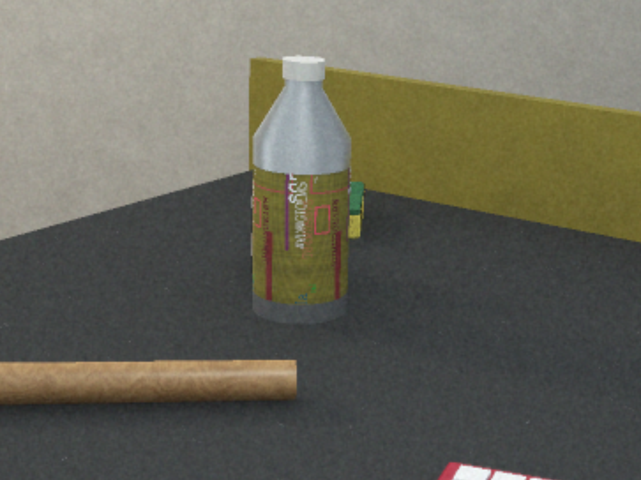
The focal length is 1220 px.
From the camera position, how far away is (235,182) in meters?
1.28

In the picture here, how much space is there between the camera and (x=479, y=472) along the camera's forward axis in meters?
0.63

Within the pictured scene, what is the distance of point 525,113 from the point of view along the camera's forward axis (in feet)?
3.76

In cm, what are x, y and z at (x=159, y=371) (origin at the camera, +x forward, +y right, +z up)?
(74.3, -9.5, -7.8)

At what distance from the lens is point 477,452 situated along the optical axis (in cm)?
69.2

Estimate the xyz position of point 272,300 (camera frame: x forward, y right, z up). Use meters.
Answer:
(0.889, -0.034, -0.044)

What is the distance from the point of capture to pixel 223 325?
883 mm

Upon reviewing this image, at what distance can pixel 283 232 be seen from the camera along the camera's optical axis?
2.855 ft

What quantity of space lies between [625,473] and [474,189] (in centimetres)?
56.1

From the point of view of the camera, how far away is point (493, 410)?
748 mm

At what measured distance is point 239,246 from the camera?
106.9 cm

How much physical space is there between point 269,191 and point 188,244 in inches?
8.66
